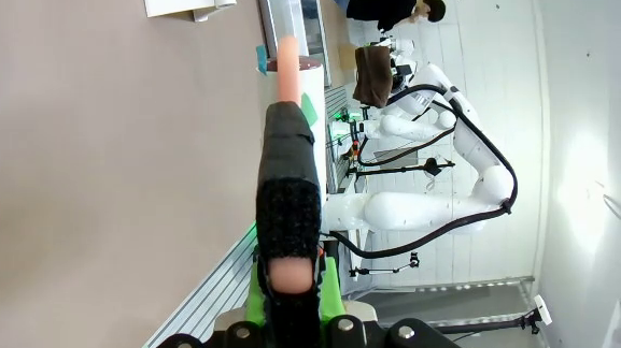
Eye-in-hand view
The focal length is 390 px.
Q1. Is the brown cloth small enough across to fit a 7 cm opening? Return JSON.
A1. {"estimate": false}

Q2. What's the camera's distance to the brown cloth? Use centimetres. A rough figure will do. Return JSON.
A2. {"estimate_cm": 91}

